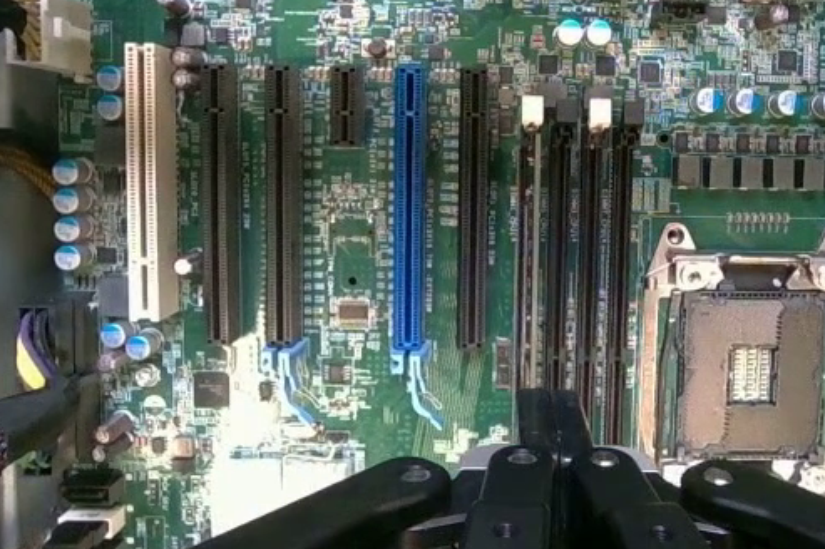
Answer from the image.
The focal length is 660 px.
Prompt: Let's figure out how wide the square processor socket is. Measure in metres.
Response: about 0.048 metres

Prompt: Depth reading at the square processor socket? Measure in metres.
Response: about 0.221 metres

